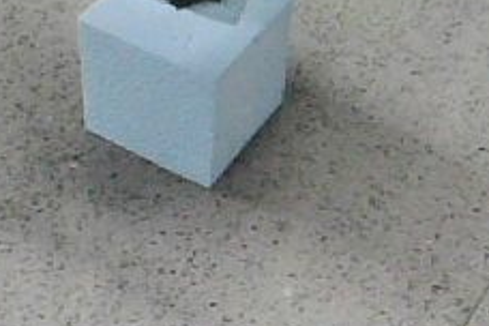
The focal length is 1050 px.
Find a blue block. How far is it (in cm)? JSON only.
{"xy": [183, 86], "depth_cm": 38.1}
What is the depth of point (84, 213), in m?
0.40
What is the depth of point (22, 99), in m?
0.44
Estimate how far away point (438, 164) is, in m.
0.44
